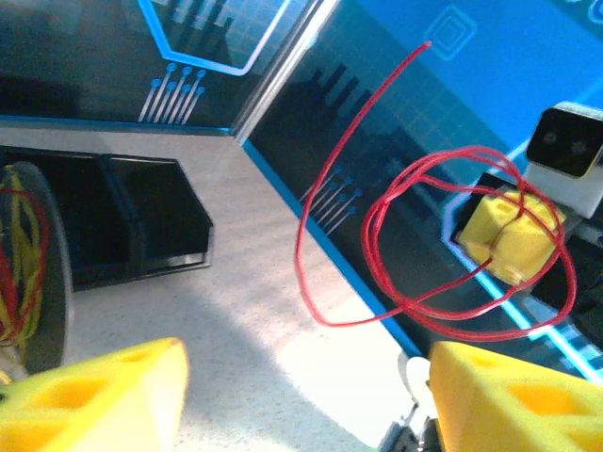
depth of the surface at (376, 51)
A: 194mm
B: 758mm
C: 1498mm
D: 383mm
B
From where this photo was taken, how far away is the spool seen at (28, 268)?
A: 133mm
B: 622mm
C: 288mm
C
From the camera, how far is the surface at (78, 33)?
A: 193mm
B: 541mm
C: 384mm
D: 272mm
B
Let me know the depth of the surface at (566, 385).
A: 174mm
B: 277mm
C: 68mm
D: 109mm
C
